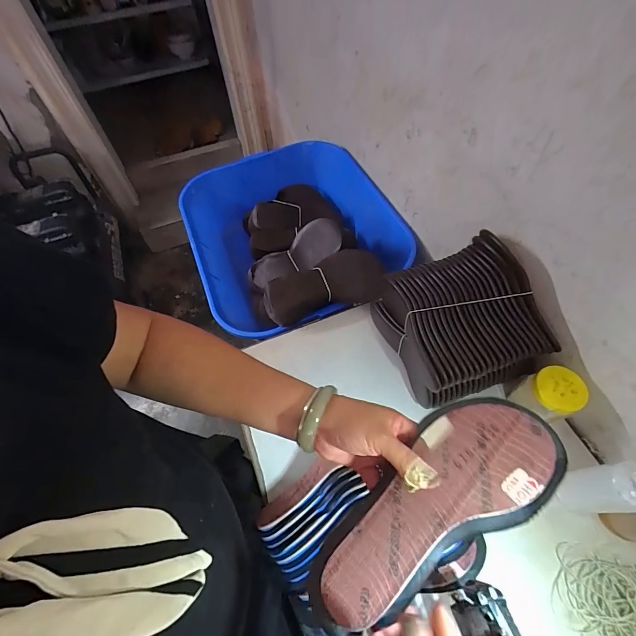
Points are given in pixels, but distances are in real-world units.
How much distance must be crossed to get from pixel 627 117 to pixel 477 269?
0.263 m

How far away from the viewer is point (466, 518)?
0.922 ft

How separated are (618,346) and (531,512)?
13.29 inches

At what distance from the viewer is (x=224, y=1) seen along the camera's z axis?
4.302 ft

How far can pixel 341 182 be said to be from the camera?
1015 mm

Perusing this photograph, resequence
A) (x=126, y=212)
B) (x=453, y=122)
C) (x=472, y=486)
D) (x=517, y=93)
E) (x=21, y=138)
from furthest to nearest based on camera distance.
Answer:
(x=126, y=212)
(x=21, y=138)
(x=453, y=122)
(x=517, y=93)
(x=472, y=486)

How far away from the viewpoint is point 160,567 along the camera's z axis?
0.190 m

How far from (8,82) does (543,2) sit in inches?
70.16

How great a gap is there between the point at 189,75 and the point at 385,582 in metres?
2.783

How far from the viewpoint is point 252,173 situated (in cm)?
108.4

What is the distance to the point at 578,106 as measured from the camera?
41.9 centimetres

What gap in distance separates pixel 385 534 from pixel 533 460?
143 millimetres

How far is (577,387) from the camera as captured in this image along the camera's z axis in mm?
510

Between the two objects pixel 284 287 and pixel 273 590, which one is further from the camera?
pixel 284 287

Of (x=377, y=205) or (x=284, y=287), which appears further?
(x=377, y=205)

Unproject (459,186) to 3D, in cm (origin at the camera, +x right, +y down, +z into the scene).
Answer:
(27.9, -25.9, 67.0)

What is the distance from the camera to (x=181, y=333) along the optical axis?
0.372 metres

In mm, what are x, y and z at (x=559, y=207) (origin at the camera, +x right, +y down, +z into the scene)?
(343, -156, 482)

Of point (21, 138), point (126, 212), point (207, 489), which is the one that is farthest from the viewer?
point (126, 212)

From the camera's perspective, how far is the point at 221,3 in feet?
4.425

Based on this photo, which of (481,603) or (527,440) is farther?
(481,603)

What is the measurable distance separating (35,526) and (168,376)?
0.668 ft

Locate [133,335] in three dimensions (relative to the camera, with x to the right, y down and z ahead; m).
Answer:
(-0.191, 0.018, 0.351)
